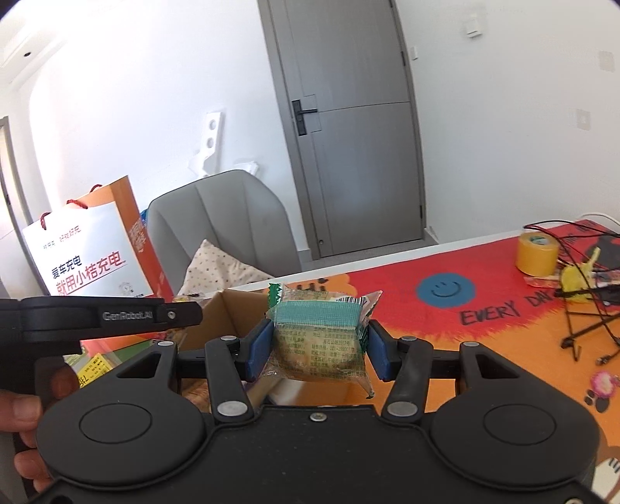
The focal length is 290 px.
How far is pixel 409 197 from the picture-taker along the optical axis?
6.320ft

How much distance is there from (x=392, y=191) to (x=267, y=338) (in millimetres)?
1914

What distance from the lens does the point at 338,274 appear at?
0.508 metres

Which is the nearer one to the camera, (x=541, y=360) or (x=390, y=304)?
(x=541, y=360)

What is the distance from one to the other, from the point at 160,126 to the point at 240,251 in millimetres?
1324

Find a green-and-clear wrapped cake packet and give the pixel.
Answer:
(316,337)

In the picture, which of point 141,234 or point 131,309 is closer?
point 131,309

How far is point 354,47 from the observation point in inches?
57.20

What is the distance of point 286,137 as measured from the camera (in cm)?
169.8

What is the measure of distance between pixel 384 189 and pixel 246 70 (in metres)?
1.201

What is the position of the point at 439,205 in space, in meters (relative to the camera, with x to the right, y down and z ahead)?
(0.754, -0.312, 1.686)

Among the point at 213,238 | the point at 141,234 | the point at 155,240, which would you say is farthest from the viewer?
the point at 213,238

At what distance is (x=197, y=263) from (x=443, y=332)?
28.06 inches

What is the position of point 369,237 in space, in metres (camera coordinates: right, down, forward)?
(0.362, -0.126, 2.047)

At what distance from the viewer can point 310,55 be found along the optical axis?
4.814 feet

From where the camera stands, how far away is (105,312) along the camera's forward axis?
0.365 ft

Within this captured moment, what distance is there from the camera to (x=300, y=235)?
200.2 centimetres

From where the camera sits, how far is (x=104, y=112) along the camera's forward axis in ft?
4.785
